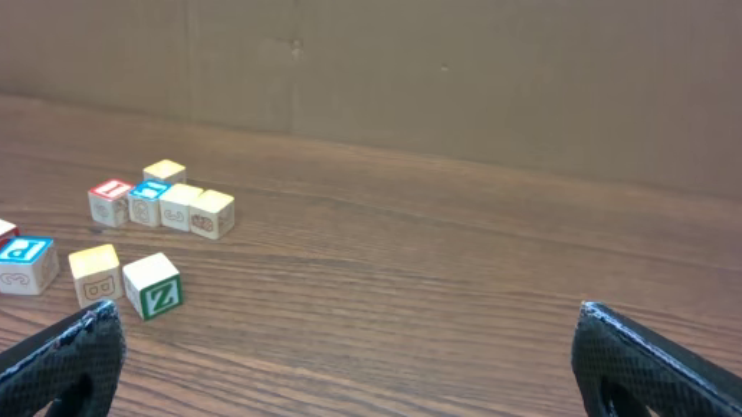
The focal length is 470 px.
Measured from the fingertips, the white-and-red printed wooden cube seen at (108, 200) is thirty-eight centimetres away.
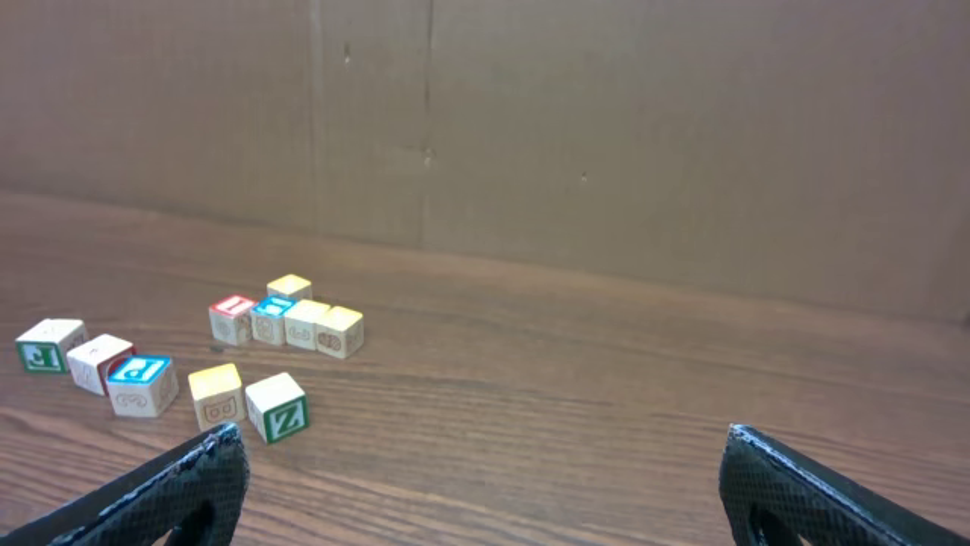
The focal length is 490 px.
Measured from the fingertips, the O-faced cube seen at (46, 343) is forty-two centimetres away.
